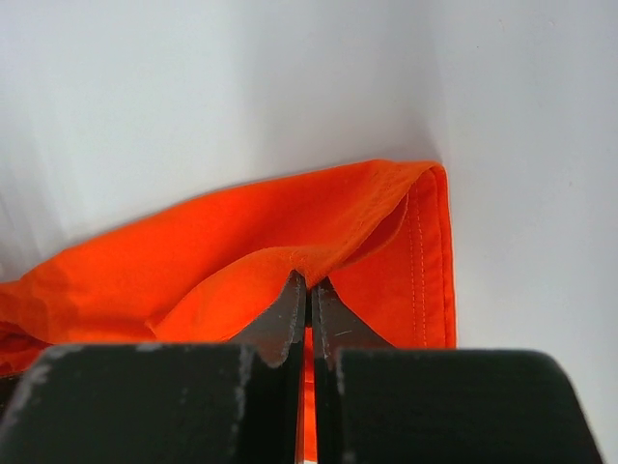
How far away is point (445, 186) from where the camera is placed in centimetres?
19.6

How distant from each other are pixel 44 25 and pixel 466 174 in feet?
1.053

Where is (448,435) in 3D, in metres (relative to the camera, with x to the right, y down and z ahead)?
(0.011, 0.016, 0.030)

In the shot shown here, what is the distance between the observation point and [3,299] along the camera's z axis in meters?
0.367

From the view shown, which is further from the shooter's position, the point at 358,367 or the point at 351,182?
the point at 351,182

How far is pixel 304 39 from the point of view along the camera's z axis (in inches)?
8.19

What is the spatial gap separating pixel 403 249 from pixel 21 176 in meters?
0.347

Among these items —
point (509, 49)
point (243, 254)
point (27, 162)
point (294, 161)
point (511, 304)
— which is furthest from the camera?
point (27, 162)

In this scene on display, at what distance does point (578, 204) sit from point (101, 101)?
1.028ft

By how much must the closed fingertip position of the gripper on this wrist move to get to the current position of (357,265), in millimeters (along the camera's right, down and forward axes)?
(27, 1, 71)

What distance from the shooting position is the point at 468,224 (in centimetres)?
20.0

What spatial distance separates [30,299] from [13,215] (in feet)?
0.273

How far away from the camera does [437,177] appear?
19.5 centimetres

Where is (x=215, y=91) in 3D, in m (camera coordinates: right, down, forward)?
(-0.062, -0.091, 0.238)

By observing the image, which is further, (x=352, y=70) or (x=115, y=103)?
(x=115, y=103)

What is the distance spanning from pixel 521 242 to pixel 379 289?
0.079m

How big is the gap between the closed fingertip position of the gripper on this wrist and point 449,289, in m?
0.098

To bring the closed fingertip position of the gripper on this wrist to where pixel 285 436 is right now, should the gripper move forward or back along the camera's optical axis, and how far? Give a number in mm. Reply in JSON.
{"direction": "back", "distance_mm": 87}

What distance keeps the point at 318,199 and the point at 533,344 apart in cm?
14.4

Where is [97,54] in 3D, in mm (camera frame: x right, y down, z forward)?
(-156, -130, 269)

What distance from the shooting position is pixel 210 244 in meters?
0.266

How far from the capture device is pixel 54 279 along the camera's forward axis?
0.342m

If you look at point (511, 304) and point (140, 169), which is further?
point (140, 169)

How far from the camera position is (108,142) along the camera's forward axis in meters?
0.286

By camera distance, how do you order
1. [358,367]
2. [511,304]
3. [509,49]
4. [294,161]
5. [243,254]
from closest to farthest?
[358,367], [509,49], [511,304], [294,161], [243,254]

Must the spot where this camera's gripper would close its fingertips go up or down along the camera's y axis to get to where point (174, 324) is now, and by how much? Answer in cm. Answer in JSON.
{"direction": "down", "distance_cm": 5.0}

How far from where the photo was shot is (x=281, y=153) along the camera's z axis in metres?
0.232
